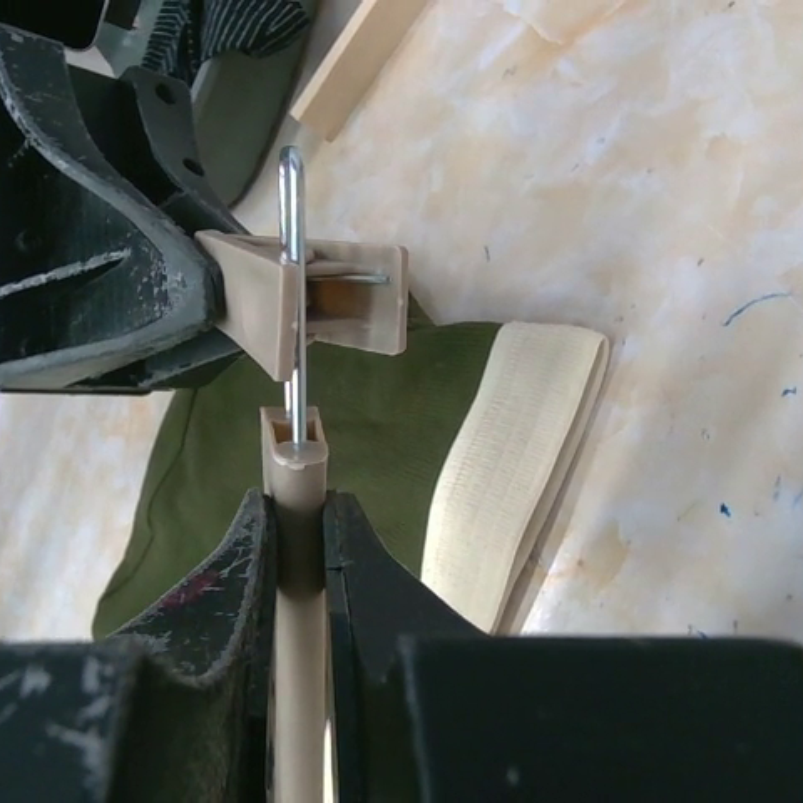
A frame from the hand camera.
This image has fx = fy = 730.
[request] L/R offset to the small wooden clip at <327, 301> from the tips? Answer in a sentence.
[reply] The left/right displacement of the small wooden clip at <327, 301> relative to the tool tip is 0.3 centimeters to the right.
[request] Measured only along the gripper's pointing direction, how far away from the fingertips is the small wooden clip at <327, 301>? Answer in a sentence.
[reply] Projected onto the approach axis, the distance from the fingertips to the small wooden clip at <327, 301> comes to 2.5 centimeters.
